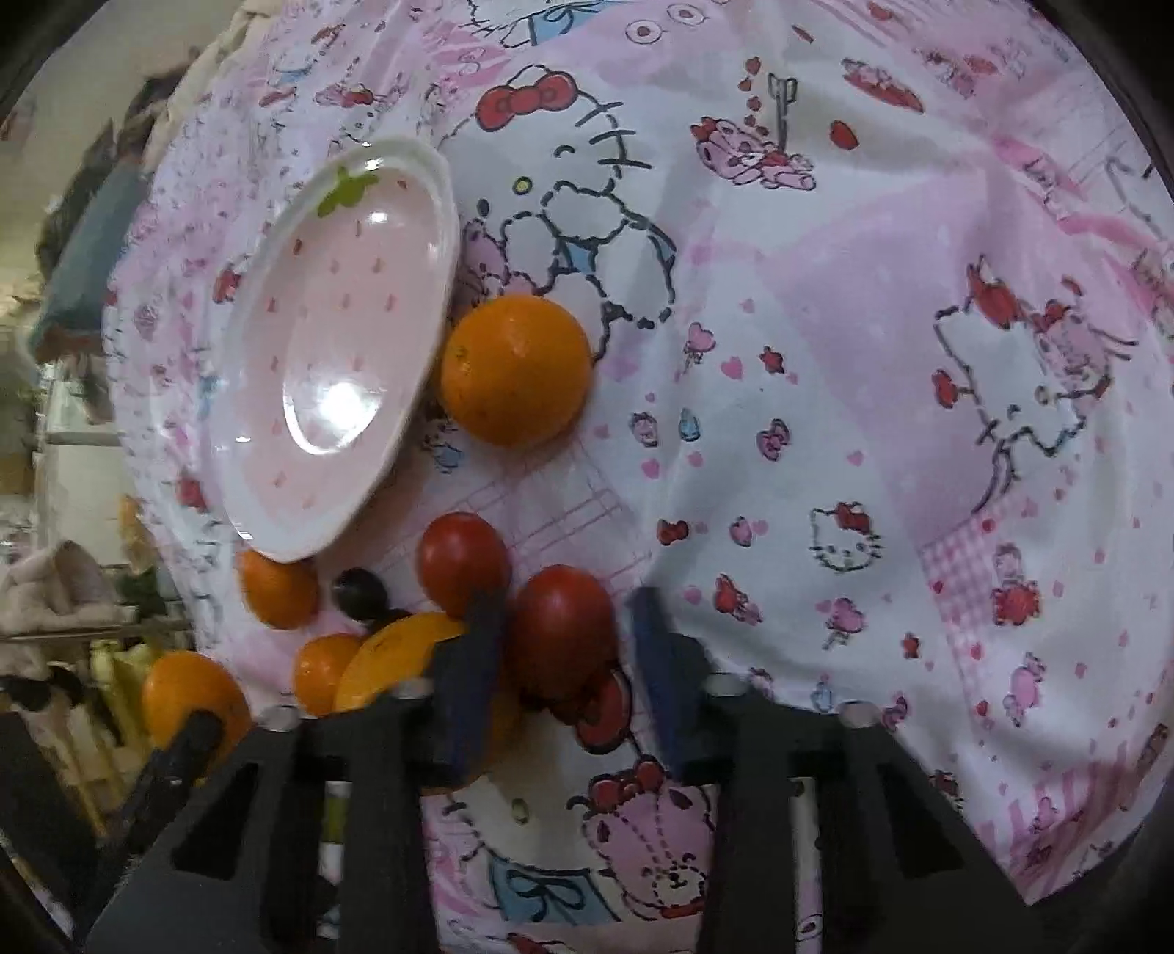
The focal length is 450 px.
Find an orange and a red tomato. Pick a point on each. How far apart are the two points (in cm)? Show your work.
Orange: pixel (518, 371), depth ≈ 10.9 cm
Red tomato: pixel (562, 632), depth ≈ 11.0 cm
Gap across the image ≈ 6.6 cm
Depth gap = 11.0 − 10.9 = 0.1 cm
Distance = √(gap across the image² + depth gap²) = √(6.6² + 0.1²) = 6.6 cm
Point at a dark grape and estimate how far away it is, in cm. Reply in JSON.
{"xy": [360, 593], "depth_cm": 16.3}
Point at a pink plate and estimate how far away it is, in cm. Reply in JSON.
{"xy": [250, 470], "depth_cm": 19.9}
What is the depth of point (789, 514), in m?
0.097
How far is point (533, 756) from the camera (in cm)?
12.4
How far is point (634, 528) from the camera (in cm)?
11.7
